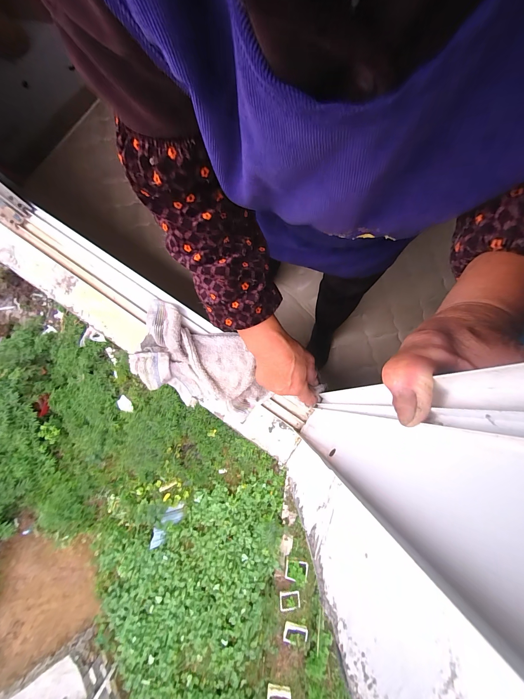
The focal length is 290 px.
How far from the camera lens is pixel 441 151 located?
0.178 meters

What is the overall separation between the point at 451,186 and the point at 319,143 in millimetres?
101

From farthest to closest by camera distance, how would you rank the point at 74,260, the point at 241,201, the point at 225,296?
the point at 74,260
the point at 225,296
the point at 241,201

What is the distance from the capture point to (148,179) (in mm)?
252

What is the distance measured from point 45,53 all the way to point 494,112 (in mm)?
2310

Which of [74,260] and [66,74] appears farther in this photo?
[66,74]

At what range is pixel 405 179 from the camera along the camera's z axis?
7.97 inches

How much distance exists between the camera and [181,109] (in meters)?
0.204

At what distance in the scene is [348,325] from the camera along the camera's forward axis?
1098mm

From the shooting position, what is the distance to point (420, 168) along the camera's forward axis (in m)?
0.191

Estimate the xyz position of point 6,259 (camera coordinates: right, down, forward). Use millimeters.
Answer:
(-537, -189, 604)

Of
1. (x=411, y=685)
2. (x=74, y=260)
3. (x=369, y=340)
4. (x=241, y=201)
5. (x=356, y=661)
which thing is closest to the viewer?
(x=411, y=685)

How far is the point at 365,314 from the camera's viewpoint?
3.573ft

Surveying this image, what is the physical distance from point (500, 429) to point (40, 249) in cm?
76.5

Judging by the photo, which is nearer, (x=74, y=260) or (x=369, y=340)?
(x=74, y=260)

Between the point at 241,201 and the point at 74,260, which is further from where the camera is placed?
the point at 74,260

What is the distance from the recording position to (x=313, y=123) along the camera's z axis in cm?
14.8

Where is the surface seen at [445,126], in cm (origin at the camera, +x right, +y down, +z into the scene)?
(10.6, -12.9, 16.6)

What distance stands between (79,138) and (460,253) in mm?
1563

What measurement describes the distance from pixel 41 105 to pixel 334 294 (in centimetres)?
192.2

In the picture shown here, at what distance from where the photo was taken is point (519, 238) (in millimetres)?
194

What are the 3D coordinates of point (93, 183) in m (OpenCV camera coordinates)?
(-0.707, -0.694, 1.202)

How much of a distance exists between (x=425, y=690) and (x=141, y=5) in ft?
0.948
